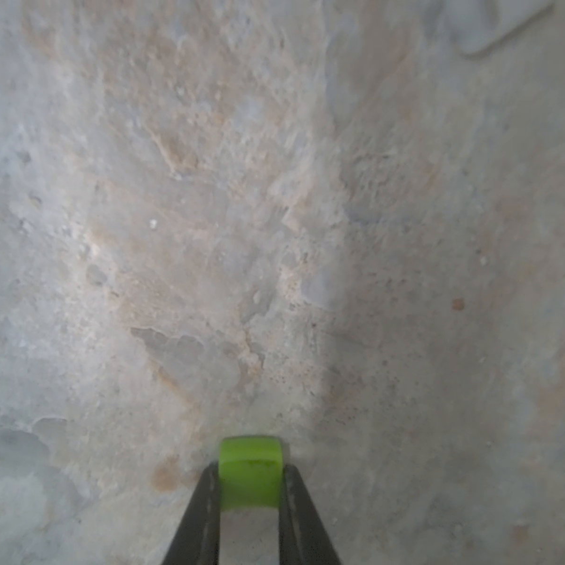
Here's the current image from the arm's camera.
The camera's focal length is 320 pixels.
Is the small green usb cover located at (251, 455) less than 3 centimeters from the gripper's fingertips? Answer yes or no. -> yes
